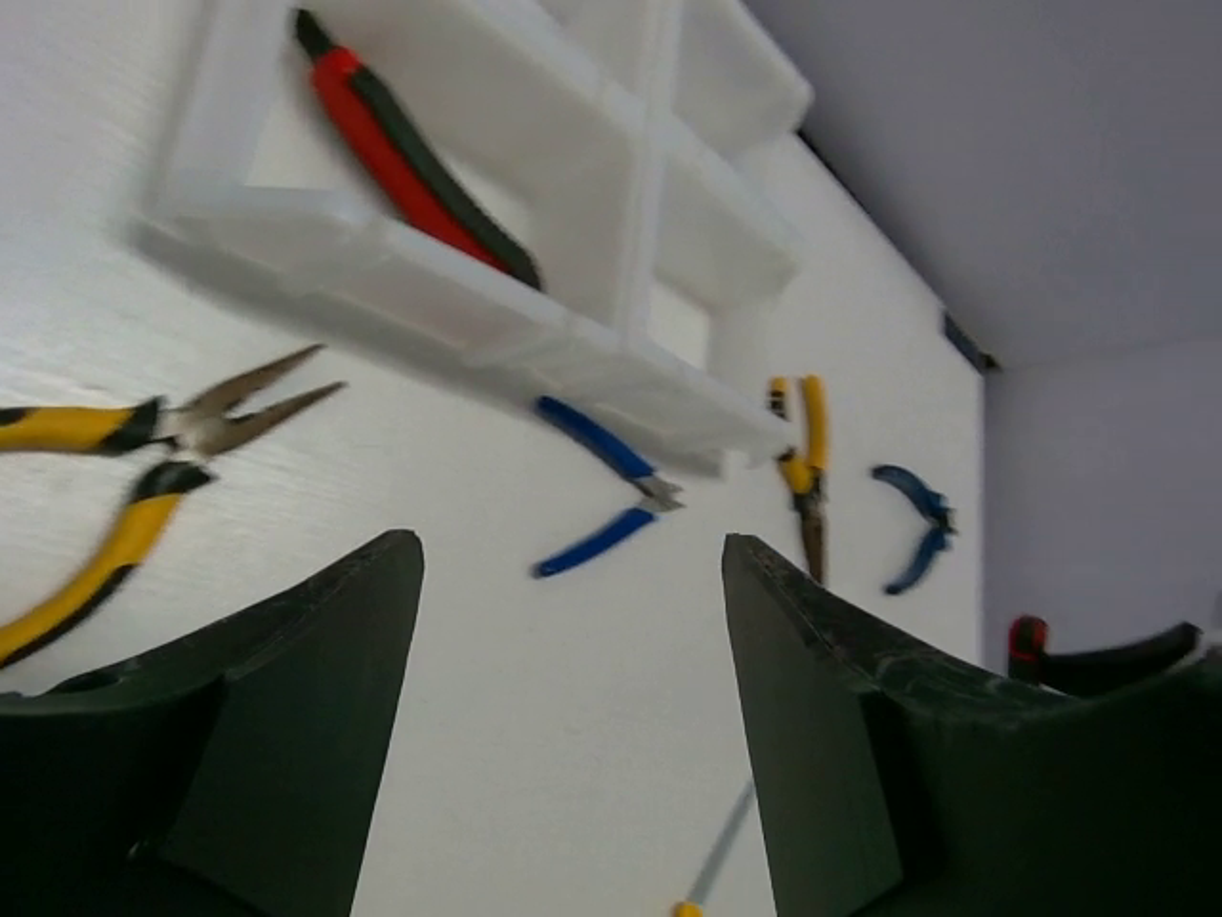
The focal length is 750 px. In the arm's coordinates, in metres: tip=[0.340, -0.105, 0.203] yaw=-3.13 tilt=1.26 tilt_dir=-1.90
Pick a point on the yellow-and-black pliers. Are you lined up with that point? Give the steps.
Yellow-and-black pliers: at (197, 430)
Spot straight below the gripper: (225, 589)
Error right in the picture ≈ -0.018 m
Error up in the picture ≈ 0.056 m
Picture right, in the arm's axes = (cos(yaw), sin(yaw)) = (cos(-3.13), sin(-3.13)) = (-1.000, -0.012)
Picture up, in the arm's axes = (-sin(yaw), cos(yaw)) = (0.012, -1.000)
Move = error right · picture right + error up · picture up = -0.018 · (-1.000, -0.012) + 0.056 · (0.012, -1.000) = (0.019, -0.056) m
Target = tip + move = (0.340, -0.105) + (0.019, -0.056) = (0.359, -0.161) m
Length of the move = √(0.019² + (-0.056)²) = 0.059 m
Lined up (within 0.02 m)? 0.059 ≥ 0.02, so no
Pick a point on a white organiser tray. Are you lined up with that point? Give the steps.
White organiser tray: at (548, 106)
Spot straight below the gripper: (225, 589)
Error right in the picture ≈ 0.090 m
Error up in the picture ≈ 0.217 m
Picture right, in the arm's axes = (cos(yaw), sin(yaw)) = (cos(-3.13), sin(-3.13)) = (-1.000, -0.012)
Picture up, in the arm's axes = (-sin(yaw), cos(yaw)) = (0.012, -1.000)
Move = error right · picture right + error up · picture up = 0.090 · (-1.000, -0.012) + 0.217 · (0.012, -1.000) = (-0.087, -0.218) m
Target = tip + move = (0.340, -0.105) + (-0.087, -0.218) = (0.253, -0.323) m
Length of the move = √((-0.087)² + (-0.218)²) = 0.235 m
Lined up (within 0.02 m)? 0.235 ≥ 0.02, so no
